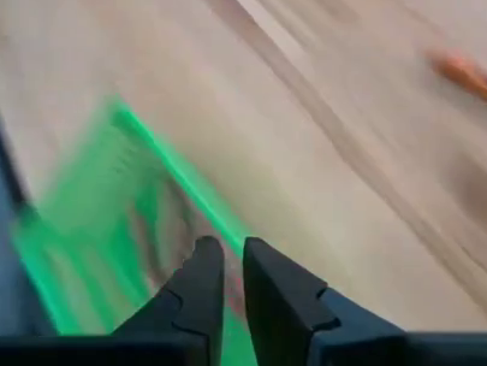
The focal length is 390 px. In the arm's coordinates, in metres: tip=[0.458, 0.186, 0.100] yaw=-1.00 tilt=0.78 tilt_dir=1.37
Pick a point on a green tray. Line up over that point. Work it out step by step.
Green tray: pixel (111, 229)
Spot straight below the gripper: (340, 250)
Gap right in the picture ≈ -0.145 m
Gap up in the picture ≈ 0.013 m
Picture right, in the arm's axes = (cos(yaw), sin(yaw)) = (cos(-1.00), sin(-1.00)) = (0.540, -0.841)
Picture up, in the arm's axes = (-sin(yaw), cos(yaw)) = (0.841, 0.540)
Move = gap right * picture right + gap up * picture up = -0.145 * (0.540, -0.841) + 0.013 * (0.841, 0.540) = (-0.067, 0.129) m
Goal = tip + move = (0.458, 0.186) + (-0.067, 0.129) = (0.391, 0.315) m
Distance to move = sqrt((-0.067)^2 + 0.129^2) = 0.145 m
Lined up to begin with (within 0.02 m)? 0.145 >= 0.02, so no
